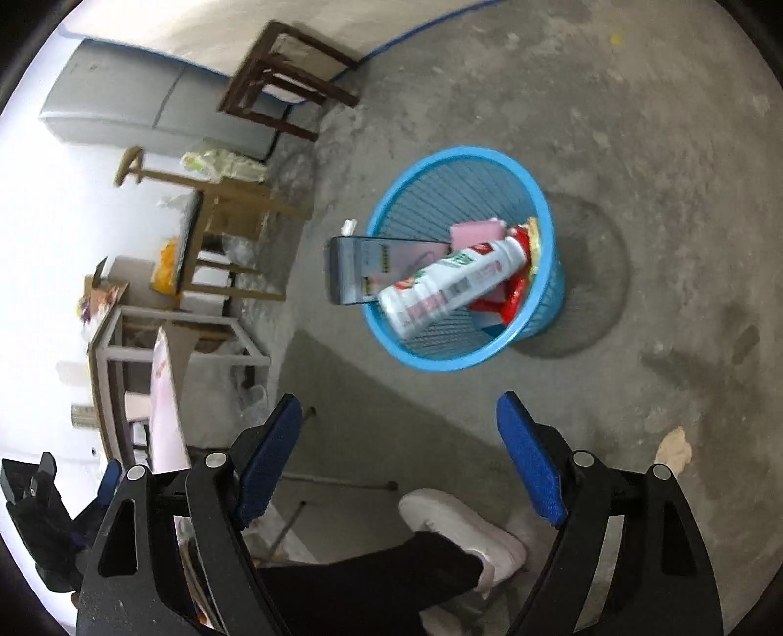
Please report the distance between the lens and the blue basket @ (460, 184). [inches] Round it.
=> 14 inches.
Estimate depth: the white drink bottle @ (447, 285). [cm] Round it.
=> 33 centimeters.
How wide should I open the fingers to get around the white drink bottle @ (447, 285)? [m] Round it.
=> 0.06 meters.
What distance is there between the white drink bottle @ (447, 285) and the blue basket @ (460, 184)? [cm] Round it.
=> 14 centimeters.
